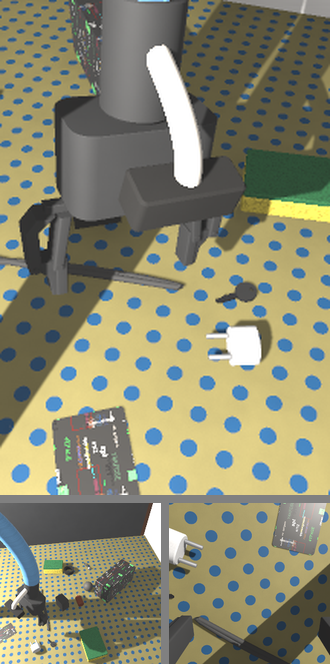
Find the depth of point [271, 650]. [cm]
19.7 centimeters
Distance from point [201, 509] to the card at pixel [299, 521] in cm?
10.9 centimeters
What is the direct line distance between point [267, 511] and point [319, 566] in cm?
9.1 centimeters
Depth order question: does the card at pixel [299, 521] come after the charger at pixel [170, 545] going away from the camera?
yep
What's the distance to point [319, 566] from the camera position in cm?
18.6 centimeters
